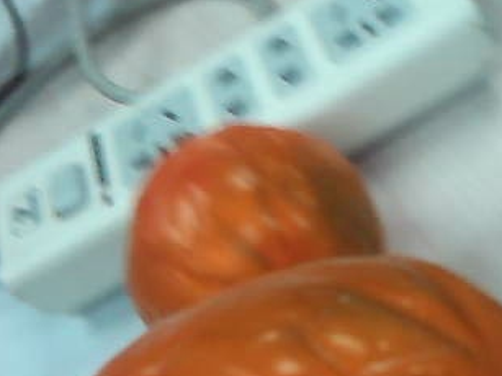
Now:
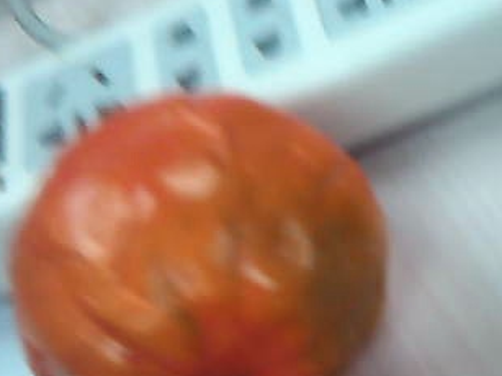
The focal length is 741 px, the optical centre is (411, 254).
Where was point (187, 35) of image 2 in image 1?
[229, 76]
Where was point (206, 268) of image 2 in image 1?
[279, 213]
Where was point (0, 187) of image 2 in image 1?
[109, 203]
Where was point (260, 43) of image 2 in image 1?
[284, 75]
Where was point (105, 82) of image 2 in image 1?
[175, 118]
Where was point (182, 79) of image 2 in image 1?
[231, 109]
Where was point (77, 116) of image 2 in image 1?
[158, 145]
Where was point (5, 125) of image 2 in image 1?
[103, 159]
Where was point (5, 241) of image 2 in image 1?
[114, 243]
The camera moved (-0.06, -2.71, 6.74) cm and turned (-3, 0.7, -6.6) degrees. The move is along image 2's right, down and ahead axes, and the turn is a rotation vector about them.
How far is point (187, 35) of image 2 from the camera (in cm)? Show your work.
In image 1: (229, 76)
Lens distortion: small
Without the rotation = (229, 76) rotated by (3, -0.7, 6.6) degrees = (241, 13)
Disparity in x = 241 - 187 = 54 px
Pixels from centre = 241 - 411 = -170 px
Depth = (focal length * move right - pixels from centre * move ahead) / disparity = (741 * (-0.06) - (-170) * 6.74) / 54 = (-44.46 - (-1145.8)) / 54 = 1101.34 / 54 = 20.4 cm
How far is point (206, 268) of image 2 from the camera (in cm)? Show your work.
In image 1: (279, 213)
Lens distortion: small
Without the rotation = (279, 213) rotated by (3, -0.7, 6.6) degrees = (277, 158)
Disparity in y = 158 - 268 = -110 px
Pixels from centre = 158 - 254 = -96 px
Depth = (focal length * move down - pixels from centre * move ahead) / disparity = (741 * (-2.71) - (-96) * 6.74) / (-110) = (-2008.11 - (-647.04)) / (-110) = -1361.07 / (-110) = 12.4 cm
